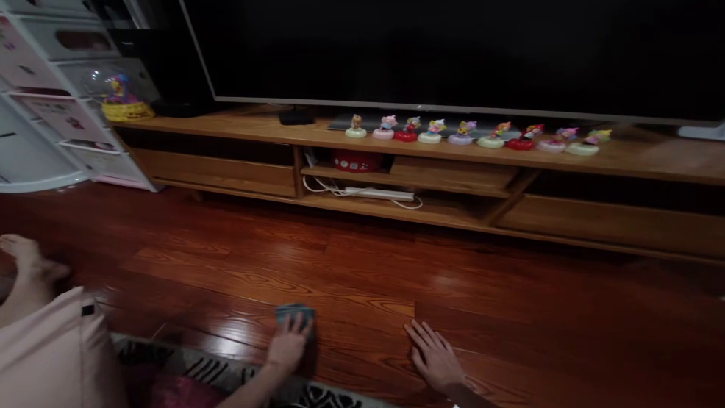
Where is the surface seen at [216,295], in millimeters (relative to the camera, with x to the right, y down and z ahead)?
(-414, 345, 581)

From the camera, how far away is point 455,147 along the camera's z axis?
608 mm

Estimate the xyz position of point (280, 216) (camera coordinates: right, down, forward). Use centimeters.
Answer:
(-33.4, 6.7, 90.1)

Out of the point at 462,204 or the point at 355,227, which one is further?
the point at 355,227

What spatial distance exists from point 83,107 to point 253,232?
78.5 cm

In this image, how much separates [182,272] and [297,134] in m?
0.654

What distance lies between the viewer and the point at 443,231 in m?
0.953

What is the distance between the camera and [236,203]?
924mm

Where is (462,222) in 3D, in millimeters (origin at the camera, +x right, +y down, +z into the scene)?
(296, 78, 765)

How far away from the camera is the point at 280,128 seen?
639 millimetres

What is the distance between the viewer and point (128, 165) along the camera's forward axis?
2.715ft

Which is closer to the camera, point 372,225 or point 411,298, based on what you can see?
point 411,298

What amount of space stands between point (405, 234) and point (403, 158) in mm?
409

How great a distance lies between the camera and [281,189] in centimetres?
70.8

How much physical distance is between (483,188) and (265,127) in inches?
25.39

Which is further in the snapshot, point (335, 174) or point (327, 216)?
point (327, 216)

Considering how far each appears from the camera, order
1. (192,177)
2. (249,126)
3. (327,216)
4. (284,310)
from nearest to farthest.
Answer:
(284,310), (249,126), (192,177), (327,216)

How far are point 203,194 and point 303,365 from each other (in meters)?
0.925

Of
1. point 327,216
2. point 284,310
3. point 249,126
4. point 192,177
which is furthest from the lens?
point 327,216

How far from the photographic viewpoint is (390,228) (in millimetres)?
922

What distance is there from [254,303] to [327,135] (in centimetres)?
64.5

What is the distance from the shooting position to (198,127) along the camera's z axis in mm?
605

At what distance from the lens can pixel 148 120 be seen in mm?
611
